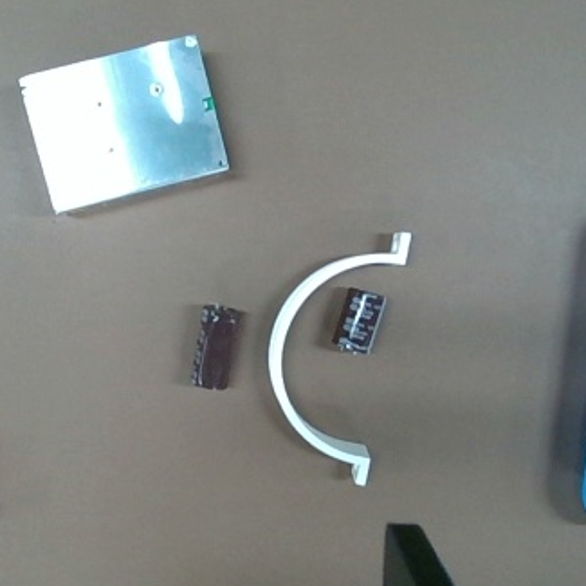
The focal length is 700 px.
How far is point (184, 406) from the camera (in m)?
0.56
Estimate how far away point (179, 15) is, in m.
0.53
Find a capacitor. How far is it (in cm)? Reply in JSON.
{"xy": [361, 320], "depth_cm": 52.8}
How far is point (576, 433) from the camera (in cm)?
57.6
